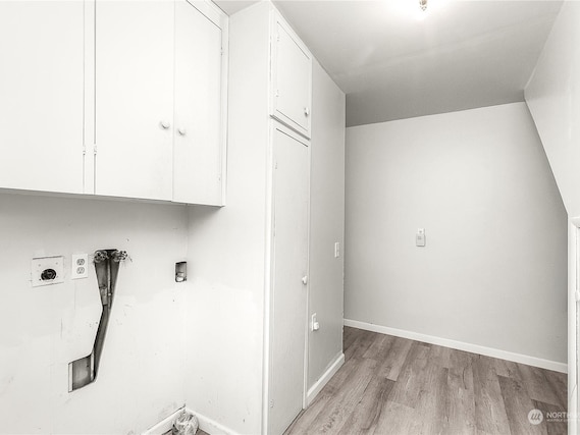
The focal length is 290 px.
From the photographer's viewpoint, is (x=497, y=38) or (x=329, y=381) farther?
(x=329, y=381)

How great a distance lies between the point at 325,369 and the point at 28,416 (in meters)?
1.95

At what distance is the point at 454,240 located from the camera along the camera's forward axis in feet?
10.6

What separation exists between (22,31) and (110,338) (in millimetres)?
1405

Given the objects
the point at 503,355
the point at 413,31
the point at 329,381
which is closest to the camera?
the point at 413,31

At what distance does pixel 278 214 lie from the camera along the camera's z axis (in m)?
1.74

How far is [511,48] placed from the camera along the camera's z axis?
82.3 inches

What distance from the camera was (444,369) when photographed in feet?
8.92

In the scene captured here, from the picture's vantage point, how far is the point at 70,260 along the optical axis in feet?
4.47

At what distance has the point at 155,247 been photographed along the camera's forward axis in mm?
1728

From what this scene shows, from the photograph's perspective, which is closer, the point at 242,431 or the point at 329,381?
the point at 242,431

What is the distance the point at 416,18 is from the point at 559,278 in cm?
266

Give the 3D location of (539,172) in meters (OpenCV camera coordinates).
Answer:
(2.36, -0.42, 2.87)

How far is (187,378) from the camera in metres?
1.90

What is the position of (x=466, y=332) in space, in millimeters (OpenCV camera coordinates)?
(1851, 1215, 3153)

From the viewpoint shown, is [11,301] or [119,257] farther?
[119,257]

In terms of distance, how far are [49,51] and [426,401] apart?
2983 millimetres

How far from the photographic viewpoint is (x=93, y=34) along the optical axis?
1.12 metres

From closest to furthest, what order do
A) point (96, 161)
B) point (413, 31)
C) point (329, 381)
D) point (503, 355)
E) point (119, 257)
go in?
point (96, 161)
point (119, 257)
point (413, 31)
point (329, 381)
point (503, 355)

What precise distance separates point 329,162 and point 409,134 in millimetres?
1486

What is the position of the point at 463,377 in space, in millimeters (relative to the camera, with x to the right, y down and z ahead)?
(1491, 1385, 2585)

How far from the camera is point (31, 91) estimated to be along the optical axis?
0.95 meters

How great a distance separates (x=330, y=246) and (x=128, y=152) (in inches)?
68.7
